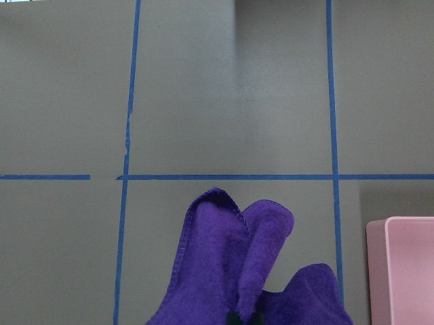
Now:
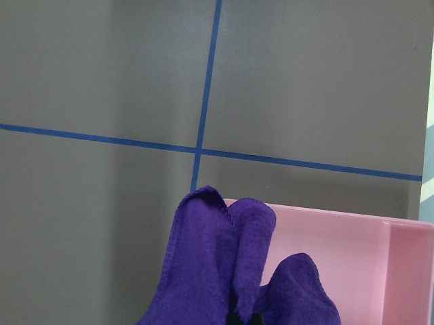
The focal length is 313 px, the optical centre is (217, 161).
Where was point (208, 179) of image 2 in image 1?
[349, 200]
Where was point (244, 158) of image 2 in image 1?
[379, 177]
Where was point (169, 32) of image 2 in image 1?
[290, 76]
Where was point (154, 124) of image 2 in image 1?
[291, 157]
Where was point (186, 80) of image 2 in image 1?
[312, 115]
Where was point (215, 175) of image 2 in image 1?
[356, 196]
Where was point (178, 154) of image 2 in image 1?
[317, 181]
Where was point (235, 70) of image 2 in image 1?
[355, 99]
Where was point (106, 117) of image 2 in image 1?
[248, 157]
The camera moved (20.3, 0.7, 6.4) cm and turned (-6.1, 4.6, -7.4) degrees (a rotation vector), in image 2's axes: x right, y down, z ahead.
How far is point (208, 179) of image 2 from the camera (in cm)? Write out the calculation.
Match in image 1: (349, 200)
Lens distortion: small
Without the rotation = (349, 200) rotated by (6.1, -4.6, 7.4) degrees = (316, 180)
Shift in x = 316 - 208 = 108 px
Pixels from centre = 316 - 217 = 99 px
Depth = (focal length * move right - pixels from centre * move ahead) / shift = (313 * 20.3 - 99 * 6.4) / 108 = (6353.9 - 633.6) / 108 = 5720.3 / 108 = 53.0 cm
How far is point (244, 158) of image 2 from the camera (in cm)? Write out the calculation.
Match in image 1: (379, 177)
Lens distortion: small
Without the rotation = (379, 177) rotated by (6.1, -4.6, 7.4) degrees = (347, 162)
Shift in x = 347 - 244 = 103 px
Pixels from centre = 347 - 217 = 130 px
Depth = (focal length * move right - pixels from centre * move ahead) / shift = (313 * 20.3 - 130 * 6.4) / 103 = (6353.9 - 832) / 103 = 5521.9 / 103 = 53.6 cm
